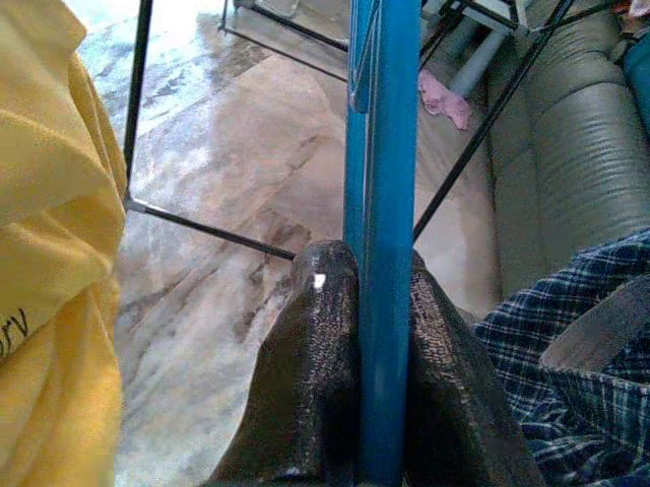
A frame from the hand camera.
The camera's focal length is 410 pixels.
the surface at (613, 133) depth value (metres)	0.807
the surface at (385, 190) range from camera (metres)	0.061
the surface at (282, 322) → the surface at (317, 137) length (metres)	1.053
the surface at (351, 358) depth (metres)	0.061
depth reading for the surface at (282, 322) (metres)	0.067
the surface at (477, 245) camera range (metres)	1.093
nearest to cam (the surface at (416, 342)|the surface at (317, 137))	surface at (416, 342)
